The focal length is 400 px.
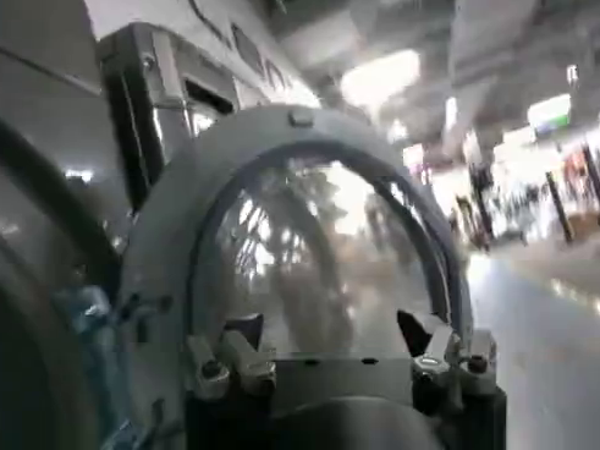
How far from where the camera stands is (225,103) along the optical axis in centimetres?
75.9

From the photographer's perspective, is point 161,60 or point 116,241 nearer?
point 116,241

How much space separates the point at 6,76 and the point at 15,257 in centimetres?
16.1

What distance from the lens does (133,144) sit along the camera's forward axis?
23.72 inches

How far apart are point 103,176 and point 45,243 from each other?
4.30 inches

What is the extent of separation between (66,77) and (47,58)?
0.024 metres

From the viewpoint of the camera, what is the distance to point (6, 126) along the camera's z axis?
347mm

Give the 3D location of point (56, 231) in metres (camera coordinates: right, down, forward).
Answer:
(-0.215, 0.006, 0.365)

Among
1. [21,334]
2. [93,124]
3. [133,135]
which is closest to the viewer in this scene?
[21,334]

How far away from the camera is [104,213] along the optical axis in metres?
0.423

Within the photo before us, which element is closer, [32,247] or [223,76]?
[32,247]

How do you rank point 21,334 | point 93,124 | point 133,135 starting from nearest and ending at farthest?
1. point 21,334
2. point 93,124
3. point 133,135

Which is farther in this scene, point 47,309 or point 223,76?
point 223,76

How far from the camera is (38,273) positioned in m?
0.342

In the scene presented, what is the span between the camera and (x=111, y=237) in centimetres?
41.6

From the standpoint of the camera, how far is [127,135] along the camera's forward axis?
1.978ft

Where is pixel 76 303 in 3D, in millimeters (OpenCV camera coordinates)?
(-196, 69, 359)

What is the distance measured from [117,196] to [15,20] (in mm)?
183

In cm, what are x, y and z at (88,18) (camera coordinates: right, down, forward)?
(-24.9, -24.3, 48.6)

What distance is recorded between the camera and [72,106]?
0.425 meters

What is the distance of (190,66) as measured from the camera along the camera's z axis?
67.6 cm
